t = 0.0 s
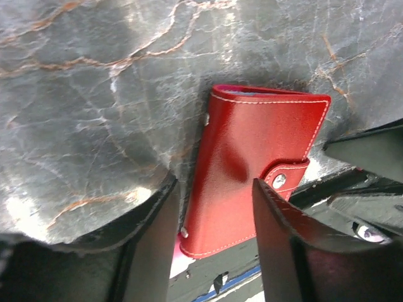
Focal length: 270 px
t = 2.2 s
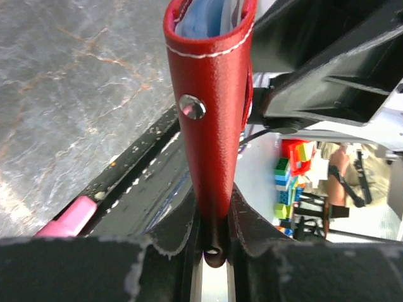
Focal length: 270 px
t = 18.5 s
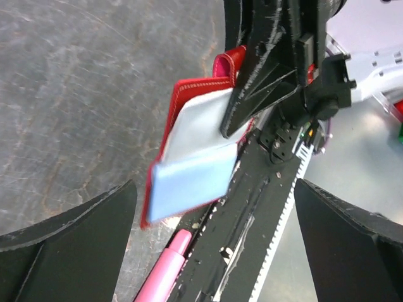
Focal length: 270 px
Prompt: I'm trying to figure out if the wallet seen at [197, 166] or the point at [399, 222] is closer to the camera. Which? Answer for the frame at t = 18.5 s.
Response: Between the wallet seen at [197, 166] and the point at [399, 222], the one more in the foreground is the wallet seen at [197, 166].

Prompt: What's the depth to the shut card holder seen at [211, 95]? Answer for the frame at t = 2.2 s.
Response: The distance between the lens and the shut card holder seen at [211, 95] is 6.1 cm.

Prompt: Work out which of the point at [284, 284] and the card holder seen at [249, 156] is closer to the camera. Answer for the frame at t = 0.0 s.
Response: In the depth comparison of the point at [284, 284] and the card holder seen at [249, 156], the closer one is the point at [284, 284].

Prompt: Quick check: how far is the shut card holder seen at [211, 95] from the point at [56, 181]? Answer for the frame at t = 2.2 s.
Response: The distance from the shut card holder seen at [211, 95] to the point at [56, 181] is 19.9 cm.

